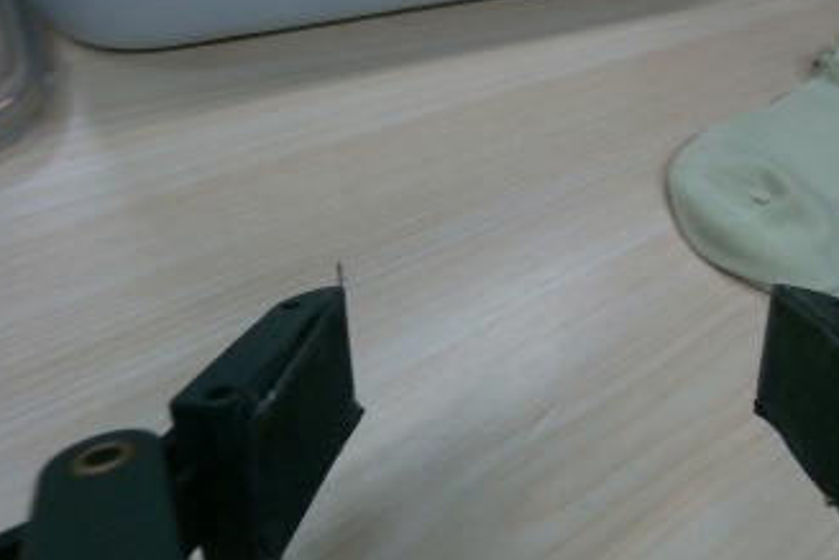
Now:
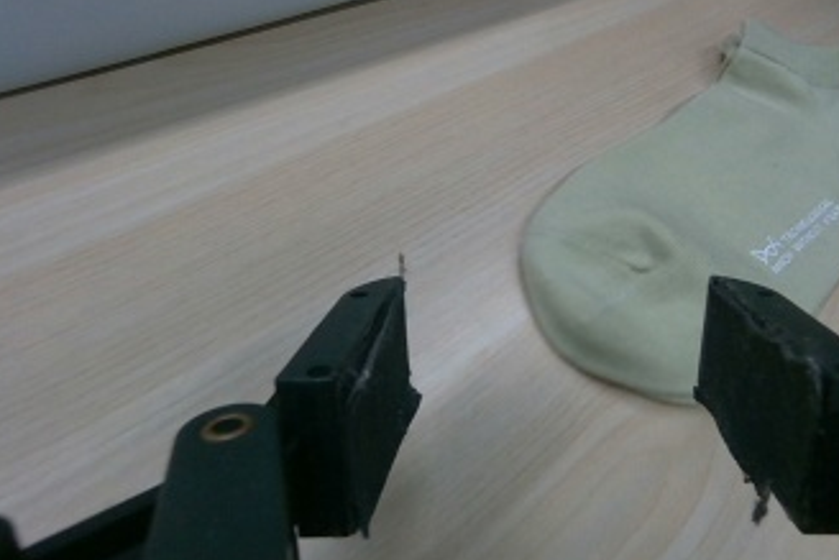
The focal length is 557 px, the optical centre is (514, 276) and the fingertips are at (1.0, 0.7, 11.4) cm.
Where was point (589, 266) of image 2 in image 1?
[723, 193]
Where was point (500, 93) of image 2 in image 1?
[641, 68]
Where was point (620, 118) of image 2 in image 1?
[737, 97]
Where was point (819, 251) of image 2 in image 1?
out of view
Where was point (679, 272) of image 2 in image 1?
[792, 205]
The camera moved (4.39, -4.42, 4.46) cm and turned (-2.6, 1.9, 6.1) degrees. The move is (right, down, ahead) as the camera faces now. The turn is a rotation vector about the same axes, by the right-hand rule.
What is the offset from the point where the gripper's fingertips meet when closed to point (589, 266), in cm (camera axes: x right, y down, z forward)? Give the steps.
In image 1: (723, 193)
Lens distortion: small
Corrected for the turn = (723, 193) rotated by (2.6, -1.9, -6.1) degrees = (693, 147)
Disparity in y = 147 - 266 = -119 px
Pixels from centre = 147 - 276 = -129 px
Depth = (focal length * move down - pixels from centre * move ahead) / disparity = (557 * (-4.42) - (-129) * 4.46) / (-119) = (-2461.94 - (-575.34)) / (-119) = -1886.6 / (-119) = 15.9 cm
Right of the camera = (x - centre x) * depth / focal length = (589 - 514) * 15.9 / 557 = 2.1 cm
Down from the camera = (y - centre y) * depth / focal length = (266 - 276) * 15.9 / 557 = -0.3 cm
Offset = (right, down, depth) - fingertips = (2.1, -0.3, 15.9) - (1.0, 0.7, 11.4) = (1.1, -1.0, 4.5) cm
Would the fingertips close on that exact spot? no
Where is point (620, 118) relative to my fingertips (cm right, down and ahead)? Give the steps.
In image 1: (737, 97)
Lens distortion: small
Corrected for the turn = (737, 97) rotated by (2.6, -1.9, -6.1) degrees = (698, 49)
Disparity in x = 698 - 620 = 78 px
Pixels from centre = 698 - 514 = 184 px
Depth = (focal length * move right - pixels from centre * move ahead) / disparity = (557 * 4.39 - 184 * 4.46) / 78 = (2445.23 - 820.64) / 78 = 1624.59 / 78 = 20.8 cm
Right of the camera = (x - centre x) * depth / focal length = (620 - 514) * 20.8 / 557 = 4.0 cm
Down from the camera = (y - centre y) * depth / focal length = (118 - 276) * 20.8 / 557 = -5.9 cm
Offset = (right, down, depth) - fingertips = (4.0, -5.9, 20.8) - (1.0, 0.7, 11.4) = (3.0, -6.6, 9.4) cm
Would the fingertips close on that exact spot? no
